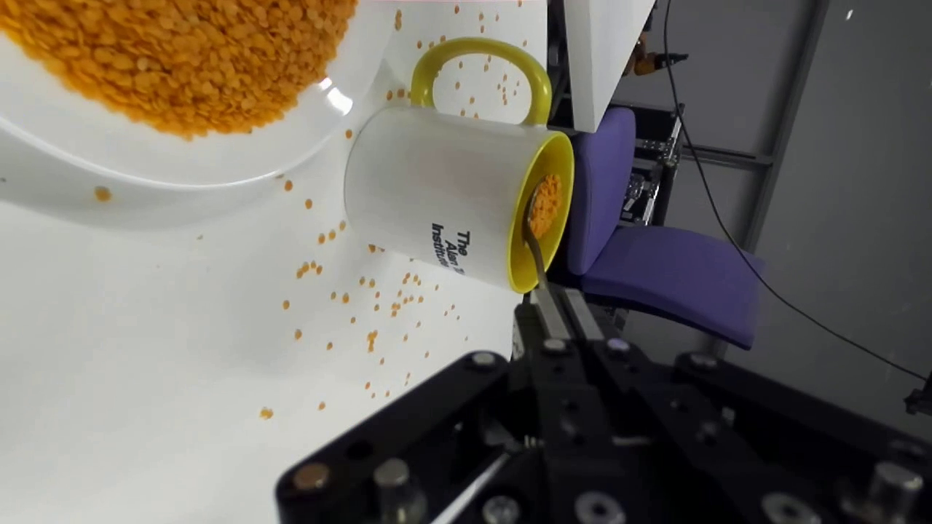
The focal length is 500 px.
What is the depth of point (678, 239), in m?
1.62
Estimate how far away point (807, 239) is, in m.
2.47
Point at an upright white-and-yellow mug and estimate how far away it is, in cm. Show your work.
Location: (436, 185)
Opposite edges: (433, 264), (506, 43)
Apparent size = √((506 − 433)² + (264 − 43)²) = 233 px
Real size ≈ 11.1 cm
Depth = focal length × real size ÷ apparent size = 500 × 11.1 ÷ 233 = 23.8 cm
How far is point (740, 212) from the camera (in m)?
2.61
